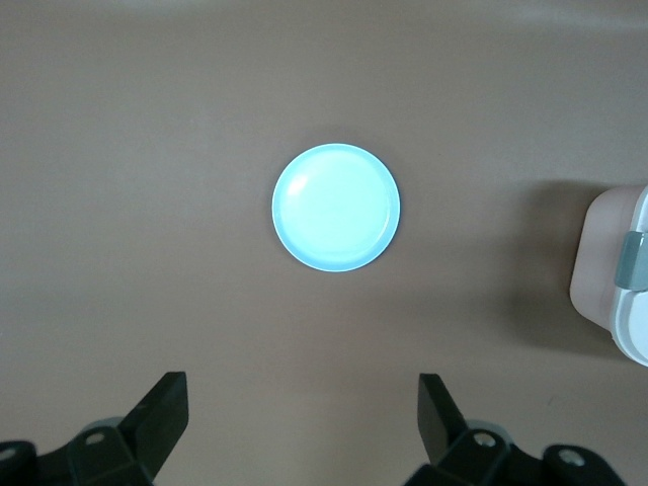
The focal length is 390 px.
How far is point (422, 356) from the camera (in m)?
0.61
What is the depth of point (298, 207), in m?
0.58
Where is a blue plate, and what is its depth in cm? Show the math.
Location: (336, 203)
Opposite edges: (272, 208), (399, 208)
Size in the image = 399 - 272 = 127 px
Actual size ≈ 18.4 cm
Distance from the camera = focal length * actual size / size in the image = 390 * 18.4 / 127 = 56.5 cm
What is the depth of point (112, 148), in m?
0.59
